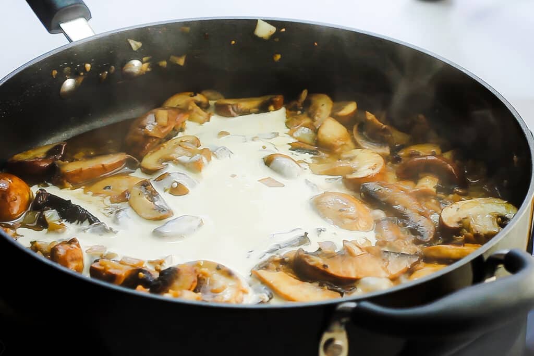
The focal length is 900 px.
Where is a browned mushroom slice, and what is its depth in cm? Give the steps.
Position in the image: (339, 266)
Endpoints: (293, 266), (386, 266)
Apparent size = 386 - 293 = 93 px
Real size ≈ 4.4 cm
Distance from the camera = focal length * real size / apparent size = 900 * 4.4 / 93 = 42.6 cm
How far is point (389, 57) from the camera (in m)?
0.559
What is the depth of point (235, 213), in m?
0.480
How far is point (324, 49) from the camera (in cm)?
57.8
